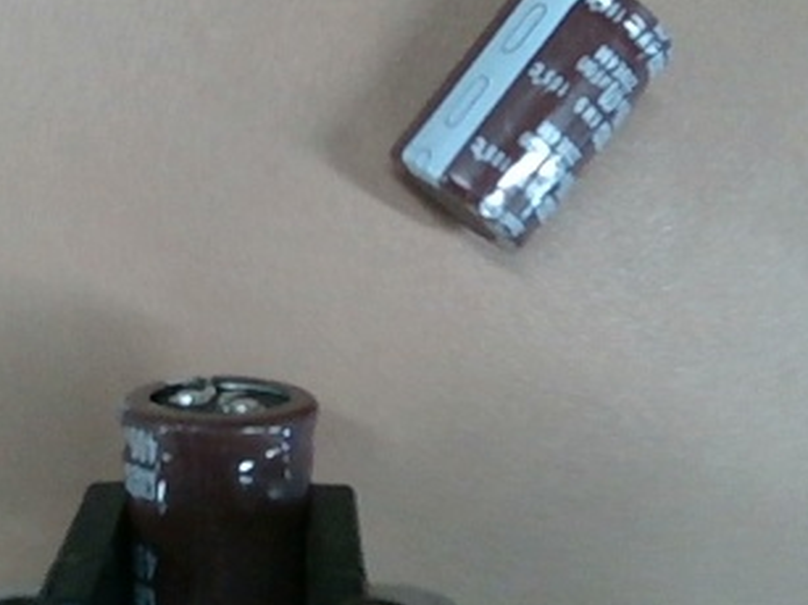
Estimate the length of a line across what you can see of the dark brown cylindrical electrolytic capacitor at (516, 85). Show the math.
Physical span ~ 2.8 cm
Edge pixels: (469, 50), (599, 149)
Apparent span = sqrt((599 - 469)**2 + (149 - 50)**2) = 163 px
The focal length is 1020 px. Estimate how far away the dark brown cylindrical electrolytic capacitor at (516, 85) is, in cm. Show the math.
Depth = focal length * physical span / apparent span = 1020 * 2.8 / 163 = 17.5 cm
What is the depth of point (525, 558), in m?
0.207
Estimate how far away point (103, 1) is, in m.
0.193
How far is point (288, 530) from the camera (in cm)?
14.5
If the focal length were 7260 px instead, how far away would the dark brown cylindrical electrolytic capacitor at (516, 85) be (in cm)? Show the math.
Depth = focal length * physical span / apparent span = 7260 * 2.8 / 163 = 124.7 cm
